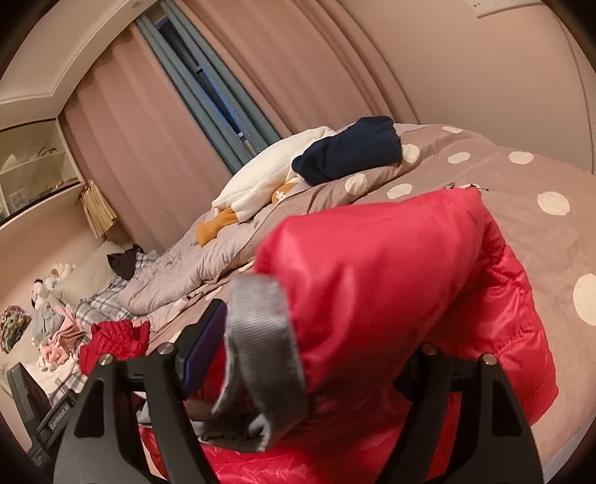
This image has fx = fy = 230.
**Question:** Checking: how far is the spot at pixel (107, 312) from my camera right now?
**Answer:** 799 mm.

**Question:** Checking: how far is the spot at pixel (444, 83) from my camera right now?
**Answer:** 735 mm.

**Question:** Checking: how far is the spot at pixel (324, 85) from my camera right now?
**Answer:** 1096 mm.

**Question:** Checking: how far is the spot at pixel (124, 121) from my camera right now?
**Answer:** 1077 mm.

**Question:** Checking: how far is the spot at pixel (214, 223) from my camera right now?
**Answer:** 818 mm.

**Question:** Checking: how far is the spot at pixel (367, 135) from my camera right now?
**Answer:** 559 mm.

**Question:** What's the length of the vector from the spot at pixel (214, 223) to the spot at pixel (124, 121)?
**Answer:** 1223 mm.

